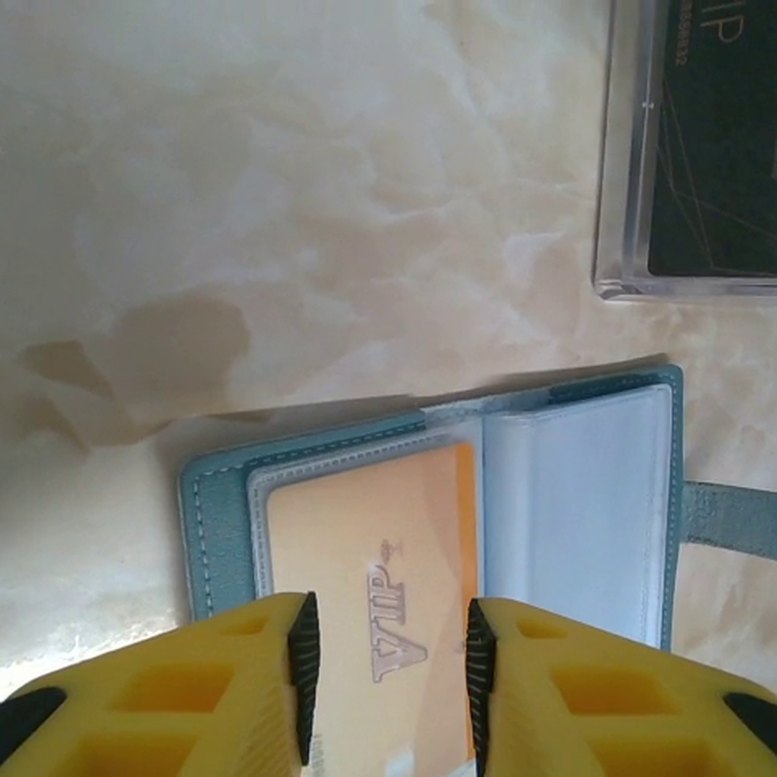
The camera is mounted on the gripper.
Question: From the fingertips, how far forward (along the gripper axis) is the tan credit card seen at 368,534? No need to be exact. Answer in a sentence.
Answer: Projected onto the approach axis, the distance from the fingertips to the tan credit card seen at 368,534 comes to 4 cm.

